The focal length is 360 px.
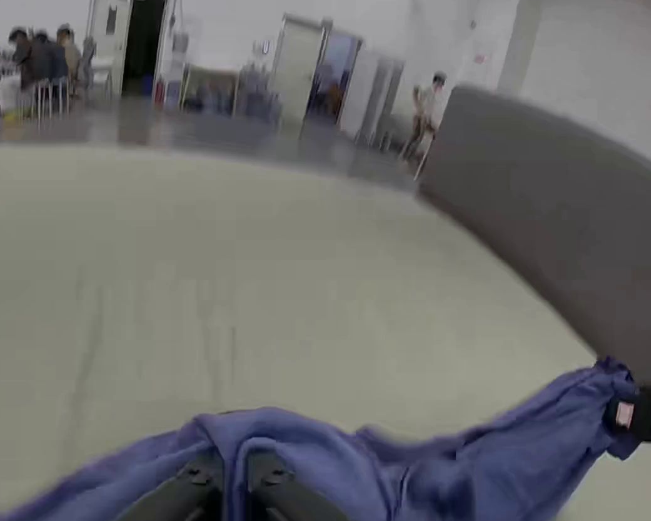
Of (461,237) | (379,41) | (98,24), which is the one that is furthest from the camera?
(379,41)

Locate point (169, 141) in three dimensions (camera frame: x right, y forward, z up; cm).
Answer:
(-161.9, 347.0, 133.7)

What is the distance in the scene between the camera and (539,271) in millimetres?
971

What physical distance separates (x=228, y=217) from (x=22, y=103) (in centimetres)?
444.5

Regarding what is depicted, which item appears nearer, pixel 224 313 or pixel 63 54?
pixel 224 313

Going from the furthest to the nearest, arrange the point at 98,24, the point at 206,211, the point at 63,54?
the point at 98,24 → the point at 63,54 → the point at 206,211

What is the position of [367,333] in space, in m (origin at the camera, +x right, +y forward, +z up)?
(0.063, 0.515, -0.105)

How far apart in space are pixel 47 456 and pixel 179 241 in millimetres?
421

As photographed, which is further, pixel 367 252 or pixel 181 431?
pixel 367 252

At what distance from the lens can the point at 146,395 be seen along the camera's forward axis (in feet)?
0.978

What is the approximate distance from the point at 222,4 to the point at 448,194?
6.462 meters

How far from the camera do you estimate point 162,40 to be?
526.7 centimetres

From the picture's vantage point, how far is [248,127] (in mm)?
5395

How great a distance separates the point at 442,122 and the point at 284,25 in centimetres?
628.7

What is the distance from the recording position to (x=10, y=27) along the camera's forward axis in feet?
12.436

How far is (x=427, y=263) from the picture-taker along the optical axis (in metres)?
0.844

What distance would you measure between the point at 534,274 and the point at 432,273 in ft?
1.445

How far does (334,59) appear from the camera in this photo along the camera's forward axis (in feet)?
23.301

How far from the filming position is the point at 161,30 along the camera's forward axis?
5331 millimetres

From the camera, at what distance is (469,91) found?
122.6 cm

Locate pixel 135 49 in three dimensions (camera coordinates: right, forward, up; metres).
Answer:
(-3.330, 5.437, 4.227)

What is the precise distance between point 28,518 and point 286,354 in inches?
12.90

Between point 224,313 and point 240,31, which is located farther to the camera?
point 240,31
